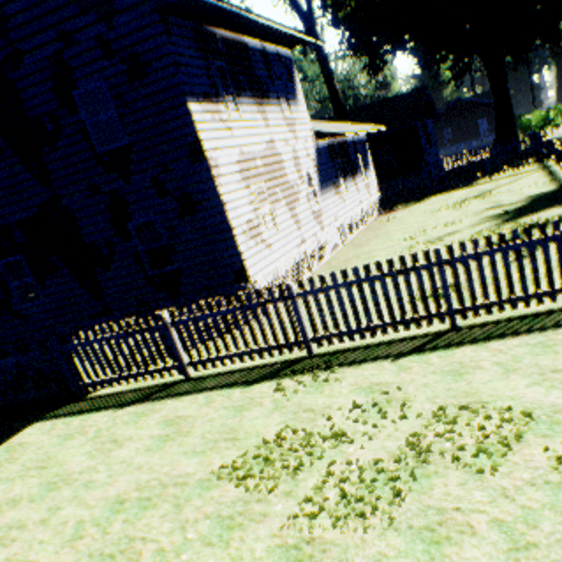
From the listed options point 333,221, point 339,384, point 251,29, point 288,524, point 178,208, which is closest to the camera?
point 288,524

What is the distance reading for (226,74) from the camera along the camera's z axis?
732 inches

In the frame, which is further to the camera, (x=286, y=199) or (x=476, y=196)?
(x=476, y=196)

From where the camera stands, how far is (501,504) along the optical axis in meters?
5.24

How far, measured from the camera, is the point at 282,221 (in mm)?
19930

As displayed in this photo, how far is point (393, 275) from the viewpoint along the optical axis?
36.5 feet

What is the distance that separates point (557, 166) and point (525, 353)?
1034 inches

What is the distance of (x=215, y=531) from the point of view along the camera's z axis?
6.61 m

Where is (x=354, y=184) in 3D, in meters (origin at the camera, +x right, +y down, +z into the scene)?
(3.96, -4.78, 29.99)

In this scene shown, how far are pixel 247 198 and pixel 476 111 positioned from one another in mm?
73193

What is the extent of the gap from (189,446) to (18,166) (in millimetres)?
12132

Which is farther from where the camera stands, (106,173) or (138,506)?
(106,173)

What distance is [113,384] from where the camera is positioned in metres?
14.3

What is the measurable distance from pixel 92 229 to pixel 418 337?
435 inches

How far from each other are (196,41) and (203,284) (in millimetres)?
6565

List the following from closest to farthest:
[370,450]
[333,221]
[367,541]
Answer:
[367,541] < [370,450] < [333,221]

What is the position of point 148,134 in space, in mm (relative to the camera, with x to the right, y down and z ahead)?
(-3365, -3708, 16623)

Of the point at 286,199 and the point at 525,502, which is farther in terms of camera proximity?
the point at 286,199

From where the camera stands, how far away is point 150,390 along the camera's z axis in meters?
13.4

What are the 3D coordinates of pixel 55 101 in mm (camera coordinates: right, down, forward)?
(-5872, -4598, 17309)

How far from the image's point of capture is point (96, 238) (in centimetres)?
1811

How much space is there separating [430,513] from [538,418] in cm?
214

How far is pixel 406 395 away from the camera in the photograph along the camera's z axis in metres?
8.56
